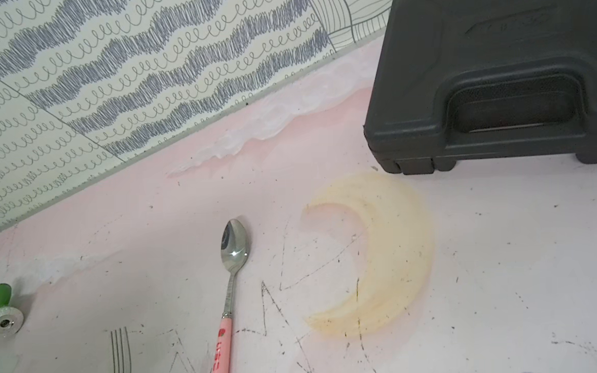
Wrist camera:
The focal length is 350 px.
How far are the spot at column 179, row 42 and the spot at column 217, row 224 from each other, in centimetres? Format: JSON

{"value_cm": 24.4}

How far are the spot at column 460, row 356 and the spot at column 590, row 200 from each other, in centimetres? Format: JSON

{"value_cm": 14.5}

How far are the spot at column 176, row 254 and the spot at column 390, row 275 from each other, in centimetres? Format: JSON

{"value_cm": 27.0}

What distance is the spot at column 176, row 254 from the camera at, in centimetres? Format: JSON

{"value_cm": 43.8}

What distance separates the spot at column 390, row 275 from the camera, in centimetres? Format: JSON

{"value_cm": 28.0}

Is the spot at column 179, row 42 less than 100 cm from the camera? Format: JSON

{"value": true}

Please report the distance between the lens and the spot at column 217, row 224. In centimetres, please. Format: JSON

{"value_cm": 43.1}

